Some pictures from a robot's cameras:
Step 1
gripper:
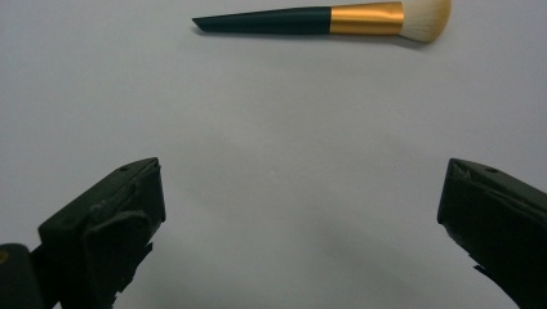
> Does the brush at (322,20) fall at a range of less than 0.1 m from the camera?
No
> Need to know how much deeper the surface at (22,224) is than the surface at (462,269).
0.025 m
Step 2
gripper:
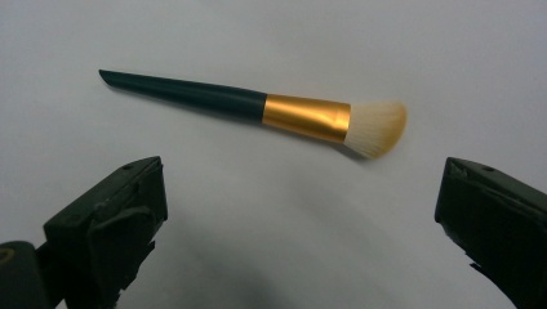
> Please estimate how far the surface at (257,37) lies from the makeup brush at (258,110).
0.054 m
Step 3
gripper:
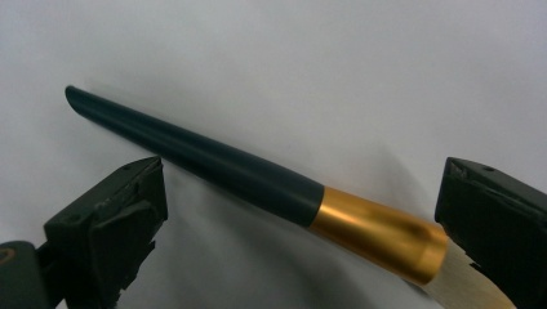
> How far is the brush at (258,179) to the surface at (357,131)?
0.044 m
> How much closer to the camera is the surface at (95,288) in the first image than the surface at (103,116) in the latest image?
0.039 m
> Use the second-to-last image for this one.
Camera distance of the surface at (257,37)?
0.175 m
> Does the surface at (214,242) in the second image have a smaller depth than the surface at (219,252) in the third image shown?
No
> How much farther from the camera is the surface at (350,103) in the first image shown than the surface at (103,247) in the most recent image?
0.114 m
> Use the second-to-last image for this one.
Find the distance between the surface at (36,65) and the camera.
0.169 m
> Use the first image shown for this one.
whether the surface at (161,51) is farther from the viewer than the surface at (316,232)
Yes
